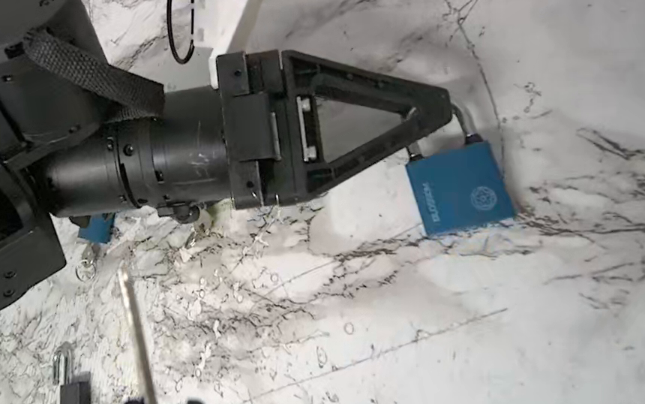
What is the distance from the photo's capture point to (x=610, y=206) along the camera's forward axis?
0.251 m

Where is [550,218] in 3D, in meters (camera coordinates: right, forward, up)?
(0.093, 0.260, -0.005)

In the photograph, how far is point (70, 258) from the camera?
431mm

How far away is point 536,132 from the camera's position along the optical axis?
0.881 ft

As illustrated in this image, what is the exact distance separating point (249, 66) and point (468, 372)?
0.535 feet

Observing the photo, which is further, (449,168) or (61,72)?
(449,168)

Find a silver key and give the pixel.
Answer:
(136, 329)

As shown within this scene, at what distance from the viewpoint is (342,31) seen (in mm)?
329

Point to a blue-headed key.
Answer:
(98, 227)

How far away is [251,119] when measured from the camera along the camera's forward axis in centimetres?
21.5

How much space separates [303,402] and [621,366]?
5.59 inches

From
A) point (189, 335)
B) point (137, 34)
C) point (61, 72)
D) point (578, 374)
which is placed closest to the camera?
point (61, 72)

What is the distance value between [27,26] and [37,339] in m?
0.353

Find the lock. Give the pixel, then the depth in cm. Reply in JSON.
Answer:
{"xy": [458, 186], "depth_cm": 26.5}

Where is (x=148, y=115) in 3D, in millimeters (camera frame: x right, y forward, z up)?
(-83, 226, 38)

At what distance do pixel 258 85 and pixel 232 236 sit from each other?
0.146 m

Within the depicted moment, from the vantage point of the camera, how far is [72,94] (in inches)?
7.68

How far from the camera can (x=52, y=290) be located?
0.435 m

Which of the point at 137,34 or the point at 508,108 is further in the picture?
the point at 137,34

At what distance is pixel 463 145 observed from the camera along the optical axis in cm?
28.1
